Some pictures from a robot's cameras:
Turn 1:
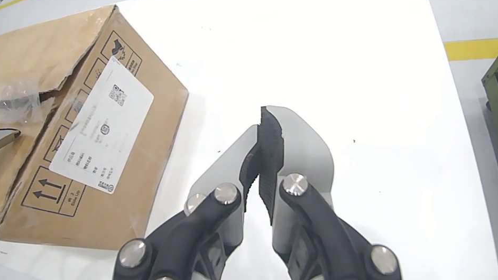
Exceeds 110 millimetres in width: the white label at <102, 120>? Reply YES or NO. NO
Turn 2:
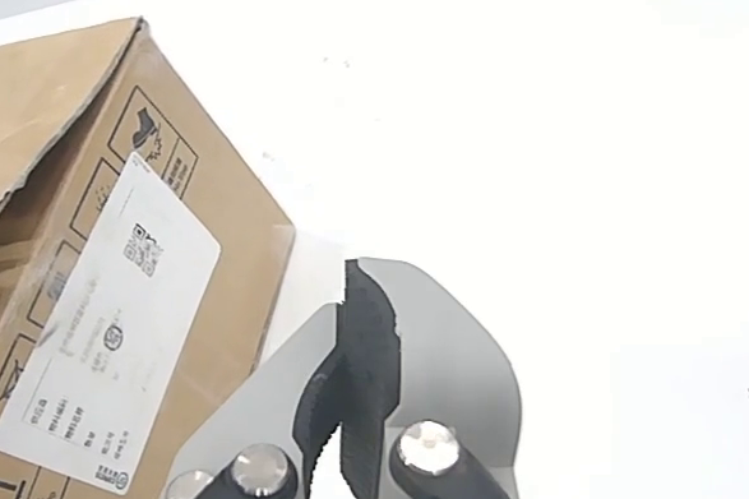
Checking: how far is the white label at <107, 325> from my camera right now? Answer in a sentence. The distance between the camera and the white label at <107, 325> comes out to 252 millimetres.
